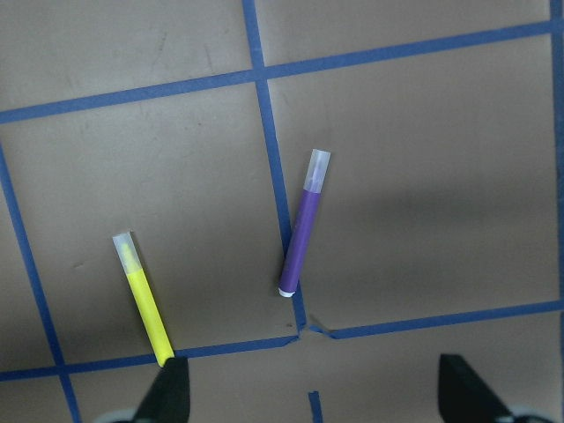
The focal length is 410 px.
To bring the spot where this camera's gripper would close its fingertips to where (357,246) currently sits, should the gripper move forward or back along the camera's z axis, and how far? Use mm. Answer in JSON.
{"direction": "forward", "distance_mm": 204}

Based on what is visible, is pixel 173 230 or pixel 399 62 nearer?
pixel 399 62

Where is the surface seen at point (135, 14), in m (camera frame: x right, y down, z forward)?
(-0.122, -0.160, 0.331)

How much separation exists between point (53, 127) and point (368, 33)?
0.277 meters

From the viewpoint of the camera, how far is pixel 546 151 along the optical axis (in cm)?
34.3

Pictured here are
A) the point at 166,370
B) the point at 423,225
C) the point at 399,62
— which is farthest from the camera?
the point at 423,225

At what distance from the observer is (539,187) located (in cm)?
34.8

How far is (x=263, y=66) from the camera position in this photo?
13.23 inches

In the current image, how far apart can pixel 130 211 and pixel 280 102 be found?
16.4 cm

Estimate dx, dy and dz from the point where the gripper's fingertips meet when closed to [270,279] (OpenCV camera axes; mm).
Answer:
(-25, 4, 212)

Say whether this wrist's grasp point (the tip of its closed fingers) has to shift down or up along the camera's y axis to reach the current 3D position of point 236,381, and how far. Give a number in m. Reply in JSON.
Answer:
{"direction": "down", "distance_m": 0.106}

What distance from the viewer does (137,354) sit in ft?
1.281

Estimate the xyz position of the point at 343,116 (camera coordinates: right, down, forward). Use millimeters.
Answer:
(48, -79, 342)

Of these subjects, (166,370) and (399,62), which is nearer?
(166,370)

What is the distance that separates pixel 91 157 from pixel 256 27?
0.589 ft

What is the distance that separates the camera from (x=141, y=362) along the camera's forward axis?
39.2cm

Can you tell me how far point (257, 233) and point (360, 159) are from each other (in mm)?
111

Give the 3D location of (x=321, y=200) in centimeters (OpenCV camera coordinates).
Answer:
(3.1, -0.9, 35.7)

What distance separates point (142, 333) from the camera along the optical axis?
386 millimetres

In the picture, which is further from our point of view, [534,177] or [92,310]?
[92,310]

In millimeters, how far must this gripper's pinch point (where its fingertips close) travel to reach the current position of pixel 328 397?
264

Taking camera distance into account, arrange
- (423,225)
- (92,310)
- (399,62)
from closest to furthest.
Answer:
(399,62), (423,225), (92,310)

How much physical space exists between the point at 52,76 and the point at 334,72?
0.236 meters

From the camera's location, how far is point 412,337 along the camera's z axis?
1.243 feet

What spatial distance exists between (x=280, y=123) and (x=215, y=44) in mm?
83

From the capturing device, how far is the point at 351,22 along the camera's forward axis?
32.7 cm

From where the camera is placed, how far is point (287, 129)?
34.6cm
